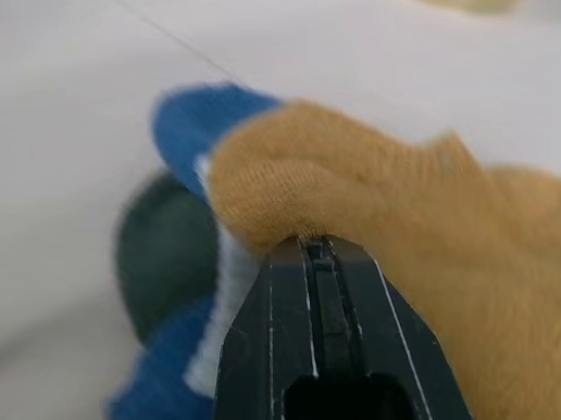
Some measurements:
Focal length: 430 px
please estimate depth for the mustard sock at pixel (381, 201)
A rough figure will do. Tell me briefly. Close to 0.11 m.
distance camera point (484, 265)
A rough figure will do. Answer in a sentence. That's 0.11 m.
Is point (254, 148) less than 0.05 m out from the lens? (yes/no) No
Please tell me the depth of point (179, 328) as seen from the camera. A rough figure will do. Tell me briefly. 0.10 m.
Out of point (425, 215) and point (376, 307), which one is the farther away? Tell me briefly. Point (425, 215), I'd say.
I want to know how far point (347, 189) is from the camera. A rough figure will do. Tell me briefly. Approximately 0.11 m.
